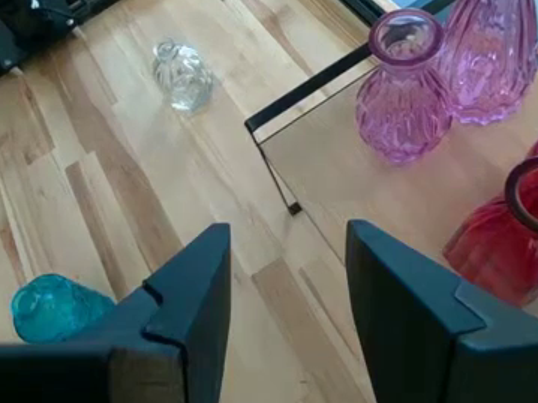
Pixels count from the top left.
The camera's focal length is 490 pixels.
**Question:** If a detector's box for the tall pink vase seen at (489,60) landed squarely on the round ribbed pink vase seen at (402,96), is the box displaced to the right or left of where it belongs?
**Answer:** Left

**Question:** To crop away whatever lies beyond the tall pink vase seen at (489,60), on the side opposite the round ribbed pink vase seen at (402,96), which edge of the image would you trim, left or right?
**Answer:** Right

